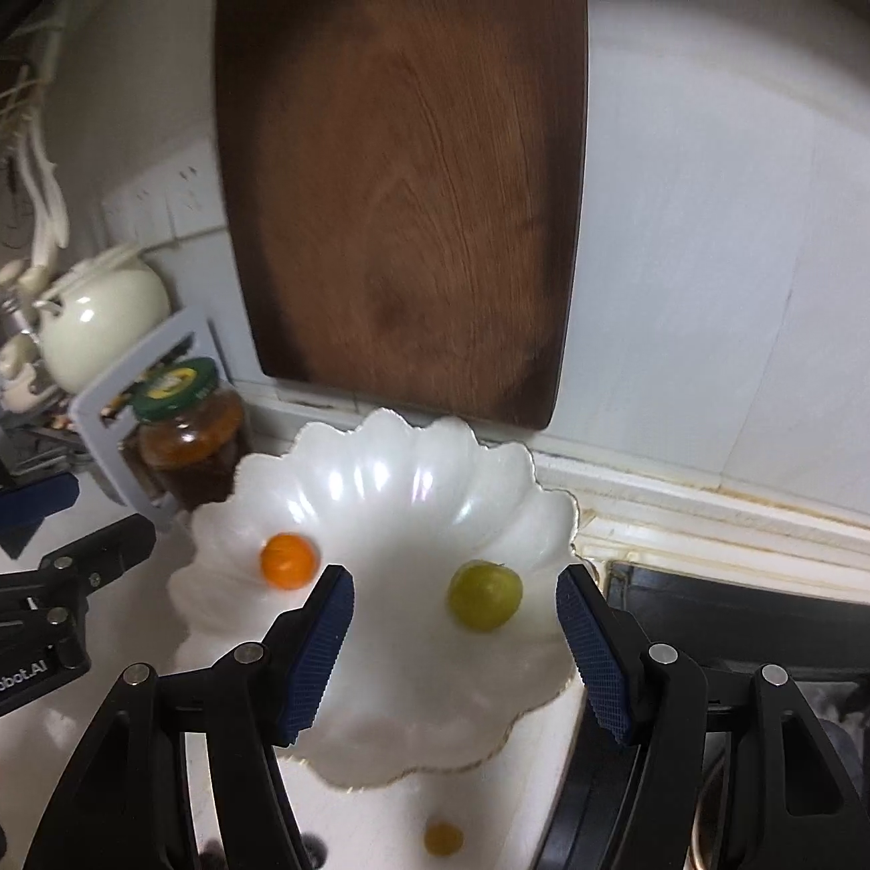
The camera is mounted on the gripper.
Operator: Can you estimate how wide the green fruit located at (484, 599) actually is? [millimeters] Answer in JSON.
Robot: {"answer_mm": 46}
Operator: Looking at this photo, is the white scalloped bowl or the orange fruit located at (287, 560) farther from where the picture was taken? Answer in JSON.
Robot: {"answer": "white scalloped bowl"}
